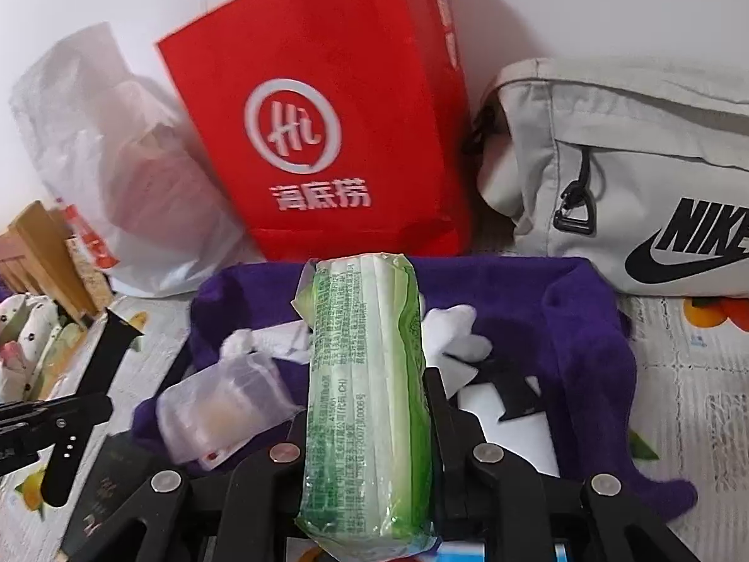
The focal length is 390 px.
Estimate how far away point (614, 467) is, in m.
0.169
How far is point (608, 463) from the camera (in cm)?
16.9
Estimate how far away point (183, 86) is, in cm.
28.0
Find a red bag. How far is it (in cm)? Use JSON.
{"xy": [323, 91], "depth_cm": 25.3}
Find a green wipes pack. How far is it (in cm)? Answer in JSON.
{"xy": [365, 495], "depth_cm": 6.9}
